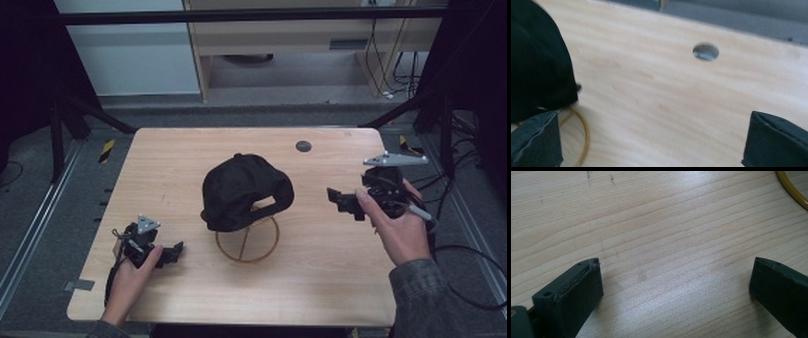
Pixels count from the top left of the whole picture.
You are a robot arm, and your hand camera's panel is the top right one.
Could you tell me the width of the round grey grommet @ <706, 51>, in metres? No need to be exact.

0.05 metres

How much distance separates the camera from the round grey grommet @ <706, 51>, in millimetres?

441 millimetres

